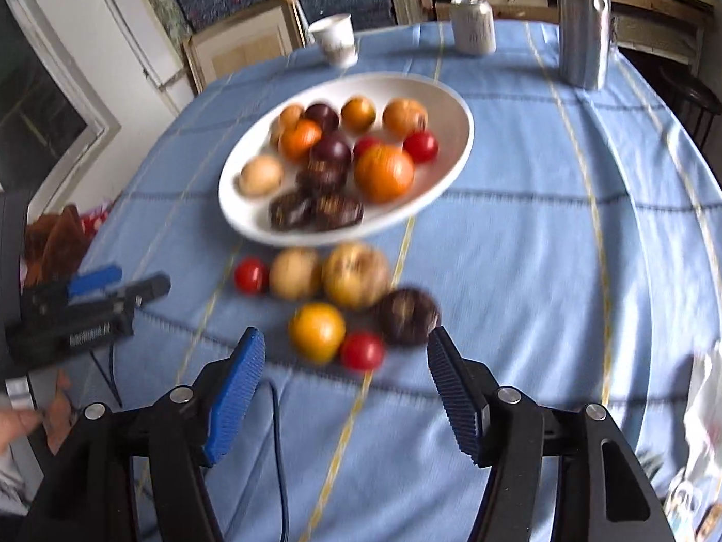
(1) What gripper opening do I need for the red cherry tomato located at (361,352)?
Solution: 2.7 cm
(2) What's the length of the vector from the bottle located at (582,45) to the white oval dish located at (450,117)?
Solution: 22.7 cm
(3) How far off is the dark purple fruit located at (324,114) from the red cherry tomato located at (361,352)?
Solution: 25.1 cm
